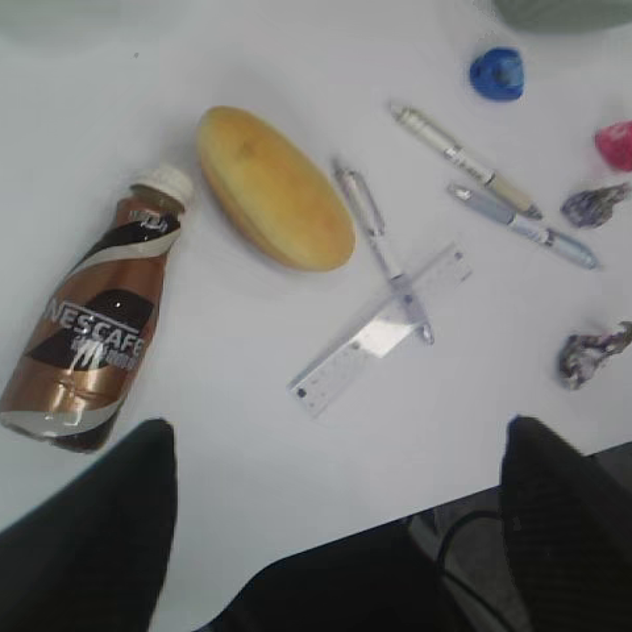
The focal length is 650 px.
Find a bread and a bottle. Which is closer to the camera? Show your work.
Bread: pixel (270, 190), depth ≈ 36.6 cm
Bottle: pixel (78, 368), depth ≈ 32.6 cm
Comparison: 32.6 < 36.6
Closer: bottle
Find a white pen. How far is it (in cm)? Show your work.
Pixel: (420, 124)
Edge pixels: (390, 102), (542, 216)
Size in pixels = √((542 - 390)² + (216 - 102)²) = 190 px
Real size ≈ 14.5 cm
Depth = focal length · real size / size in pixels = 650 · 14.5 / 190 = 49.6 cm
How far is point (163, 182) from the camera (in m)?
0.36
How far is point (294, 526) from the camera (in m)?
0.42
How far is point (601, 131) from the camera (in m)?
0.53
